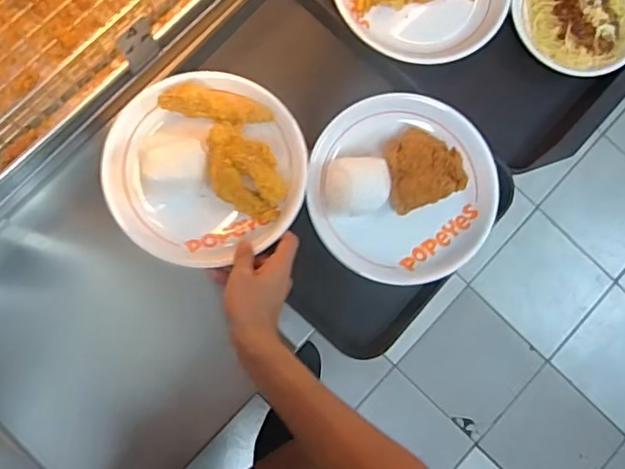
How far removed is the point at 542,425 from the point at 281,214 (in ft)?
3.939

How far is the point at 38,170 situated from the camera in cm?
64.9

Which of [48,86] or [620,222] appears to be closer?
[48,86]

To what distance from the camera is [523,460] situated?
4.799ft

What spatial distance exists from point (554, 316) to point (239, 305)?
48.23 inches

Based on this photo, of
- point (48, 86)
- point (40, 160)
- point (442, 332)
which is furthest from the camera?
point (442, 332)

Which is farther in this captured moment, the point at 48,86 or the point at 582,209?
the point at 582,209

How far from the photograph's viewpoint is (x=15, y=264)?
0.670m

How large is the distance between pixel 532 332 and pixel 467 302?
0.199 metres

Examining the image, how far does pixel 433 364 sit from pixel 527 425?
0.306 m

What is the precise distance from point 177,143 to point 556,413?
1328mm

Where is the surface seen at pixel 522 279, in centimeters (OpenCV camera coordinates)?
(57.4, 12.3, 151.4)

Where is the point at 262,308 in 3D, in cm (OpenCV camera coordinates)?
(-4.9, 7.2, 54.4)

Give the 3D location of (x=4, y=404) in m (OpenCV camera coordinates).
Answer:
(-0.362, 0.200, 0.652)

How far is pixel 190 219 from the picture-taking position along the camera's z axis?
71.7 cm

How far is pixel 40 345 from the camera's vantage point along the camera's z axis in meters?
0.690

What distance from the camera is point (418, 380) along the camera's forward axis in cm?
144.3

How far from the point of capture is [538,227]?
1.506 metres

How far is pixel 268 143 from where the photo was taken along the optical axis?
63.5 cm

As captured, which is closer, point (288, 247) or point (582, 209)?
point (288, 247)

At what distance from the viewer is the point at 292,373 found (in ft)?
1.689

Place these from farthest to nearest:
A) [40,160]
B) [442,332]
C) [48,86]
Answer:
[442,332]
[40,160]
[48,86]

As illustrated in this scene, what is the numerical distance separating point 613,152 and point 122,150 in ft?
4.571
